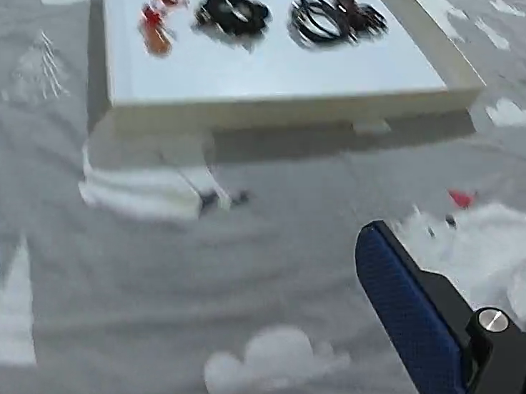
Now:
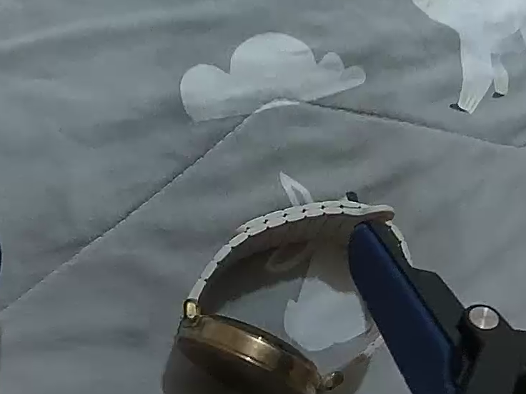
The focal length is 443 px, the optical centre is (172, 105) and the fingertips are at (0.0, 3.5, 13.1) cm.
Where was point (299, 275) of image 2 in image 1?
out of view
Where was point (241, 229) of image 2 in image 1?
out of view
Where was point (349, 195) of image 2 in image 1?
out of view
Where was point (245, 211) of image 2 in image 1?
out of view
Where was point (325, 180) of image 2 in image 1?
out of view
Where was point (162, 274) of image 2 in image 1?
out of view
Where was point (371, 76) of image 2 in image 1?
[354, 358]
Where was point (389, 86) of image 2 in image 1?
[368, 364]
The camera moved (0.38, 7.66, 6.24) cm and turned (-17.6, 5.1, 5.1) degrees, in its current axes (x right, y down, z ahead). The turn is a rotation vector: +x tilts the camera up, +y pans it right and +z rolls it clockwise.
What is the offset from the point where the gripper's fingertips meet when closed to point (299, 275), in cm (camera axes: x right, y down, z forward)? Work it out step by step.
Same point in image 1: out of view, so can't triangulate
Depth by eye ≈ 13.9 cm
Right of the camera ≈ 4.3 cm
Down from the camera ≈ 5.8 cm
From the fingertips = (right, down, depth) − fingertips = (4.3, 5.8, 13.9) − (0.0, 3.5, 13.1) = (4.3, 2.3, 0.8) cm
If I closed now, would that point be between the fingertips? no
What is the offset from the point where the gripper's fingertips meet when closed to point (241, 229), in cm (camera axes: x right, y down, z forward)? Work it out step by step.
Same point in image 1: out of view, so can't triangulate
Depth by eye ≈ 12.7 cm
Right of the camera ≈ 2.1 cm
Down from the camera ≈ 3.7 cm
From the fingertips = (right, down, depth) − fingertips = (2.1, 3.7, 12.7) − (0.0, 3.5, 13.1) = (2.1, 0.2, -0.4) cm
If I closed now, would that point be between the fingertips? maybe
